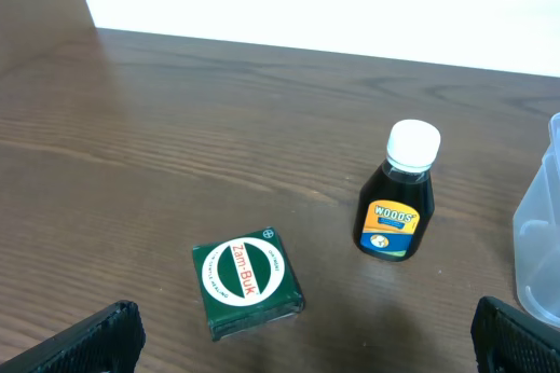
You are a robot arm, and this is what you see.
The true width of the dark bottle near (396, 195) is 1.8 inches.
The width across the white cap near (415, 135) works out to 1.2 inches.
